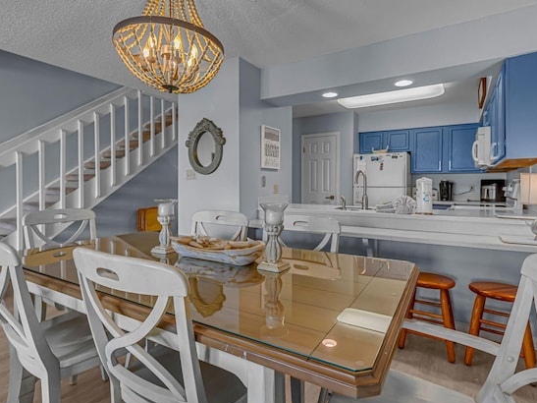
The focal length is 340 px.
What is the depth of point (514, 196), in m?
3.733
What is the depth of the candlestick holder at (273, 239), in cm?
144.0
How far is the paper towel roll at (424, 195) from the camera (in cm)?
295.1
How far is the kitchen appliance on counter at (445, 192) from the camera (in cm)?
534.8
